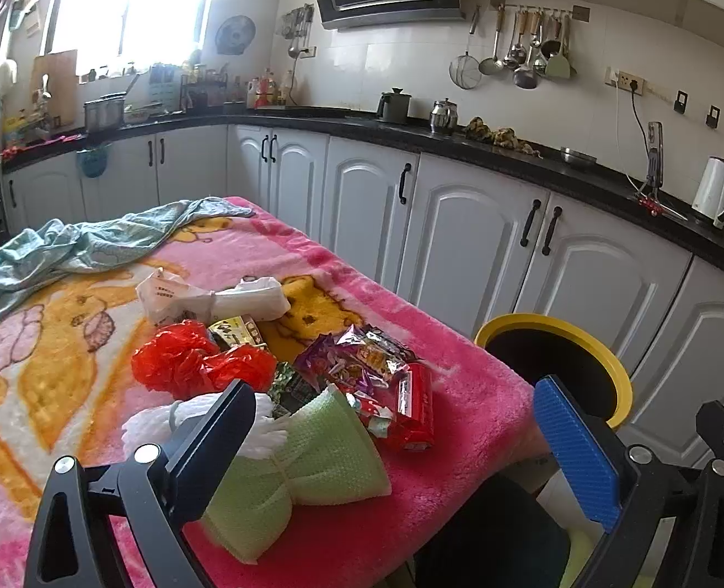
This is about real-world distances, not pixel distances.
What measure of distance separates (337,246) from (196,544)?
1191 millimetres

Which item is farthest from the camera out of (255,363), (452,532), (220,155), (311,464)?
(220,155)

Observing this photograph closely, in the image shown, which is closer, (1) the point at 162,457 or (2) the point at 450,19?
(1) the point at 162,457

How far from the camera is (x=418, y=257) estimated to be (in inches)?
41.22

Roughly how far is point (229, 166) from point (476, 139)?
1288 mm

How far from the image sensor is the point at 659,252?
543mm

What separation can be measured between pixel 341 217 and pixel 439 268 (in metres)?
0.437

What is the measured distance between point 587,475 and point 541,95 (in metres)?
1.428

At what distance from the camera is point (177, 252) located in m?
0.516

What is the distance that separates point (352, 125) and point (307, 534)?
1.099m

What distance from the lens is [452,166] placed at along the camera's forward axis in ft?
2.822

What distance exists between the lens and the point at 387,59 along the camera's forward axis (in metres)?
1.432

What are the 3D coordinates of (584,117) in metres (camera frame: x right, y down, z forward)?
(0.822, -0.672, 0.950)

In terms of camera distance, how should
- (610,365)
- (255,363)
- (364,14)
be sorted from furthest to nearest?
1. (364,14)
2. (610,365)
3. (255,363)

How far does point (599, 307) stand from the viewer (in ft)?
2.279

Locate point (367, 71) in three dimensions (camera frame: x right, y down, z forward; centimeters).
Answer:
(0.6, -118.5, 153.9)

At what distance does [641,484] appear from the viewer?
4.7cm

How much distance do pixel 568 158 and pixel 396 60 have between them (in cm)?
100.0

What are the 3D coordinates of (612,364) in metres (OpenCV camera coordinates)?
(0.411, 0.119, 0.443)

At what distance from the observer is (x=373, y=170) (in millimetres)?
1054

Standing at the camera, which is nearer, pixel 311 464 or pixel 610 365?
pixel 311 464

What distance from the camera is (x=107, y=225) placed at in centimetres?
53.0

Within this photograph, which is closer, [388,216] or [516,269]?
[516,269]
